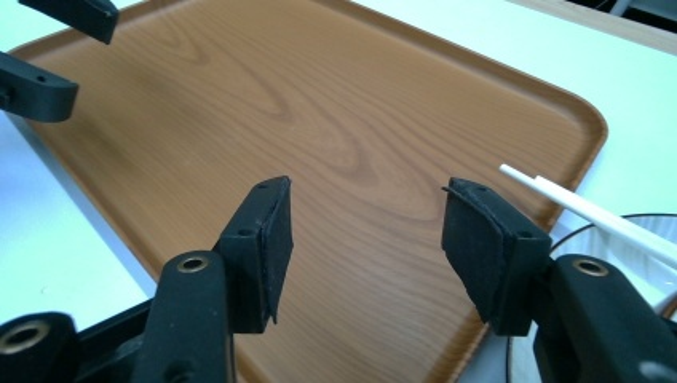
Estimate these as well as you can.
As for the surface at (431, 58) and the surface at (558, 96), the farther away is the surface at (431, 58).
The surface at (570, 310) is at a depth of 6.2 centimeters.
Of the surface at (240, 257) and the surface at (551, 131), the one nearer the lens is the surface at (240, 257).
The surface at (216, 213) appears at a camera distance of 19.1 centimeters.
Between the surface at (321, 51) and the surface at (551, 131), the distance is 18.1 centimeters.
